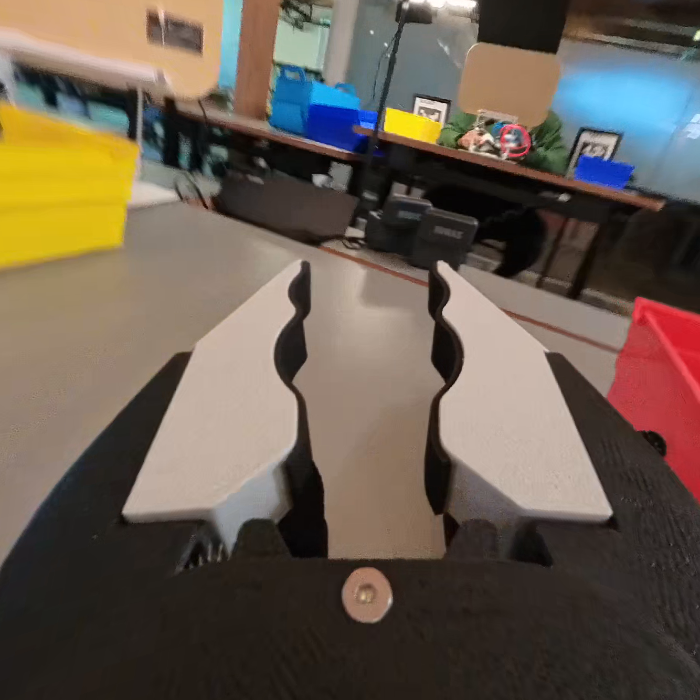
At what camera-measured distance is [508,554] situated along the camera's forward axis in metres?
0.070

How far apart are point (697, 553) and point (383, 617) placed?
44 millimetres

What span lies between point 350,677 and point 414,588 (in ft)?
0.036

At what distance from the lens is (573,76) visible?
9.908ft

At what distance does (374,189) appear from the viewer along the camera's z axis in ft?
6.793

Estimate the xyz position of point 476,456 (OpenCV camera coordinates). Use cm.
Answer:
(2.1, 1.7, 7.2)

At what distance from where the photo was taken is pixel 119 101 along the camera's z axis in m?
2.175

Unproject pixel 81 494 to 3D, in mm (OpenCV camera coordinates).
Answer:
(-41, 21, 71)

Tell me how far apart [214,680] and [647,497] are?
0.206ft

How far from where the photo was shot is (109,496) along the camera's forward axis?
0.070 metres

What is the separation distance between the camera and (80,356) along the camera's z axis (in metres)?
0.272

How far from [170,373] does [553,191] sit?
5.903ft

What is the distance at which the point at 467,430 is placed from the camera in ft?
0.252

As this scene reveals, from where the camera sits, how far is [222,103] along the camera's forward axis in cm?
408.9

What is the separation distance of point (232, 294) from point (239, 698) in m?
0.373

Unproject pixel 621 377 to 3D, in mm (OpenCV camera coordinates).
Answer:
(184, 16, 281)

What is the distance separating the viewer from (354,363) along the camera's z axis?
0.334 metres

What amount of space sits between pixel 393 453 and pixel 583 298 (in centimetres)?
375.7
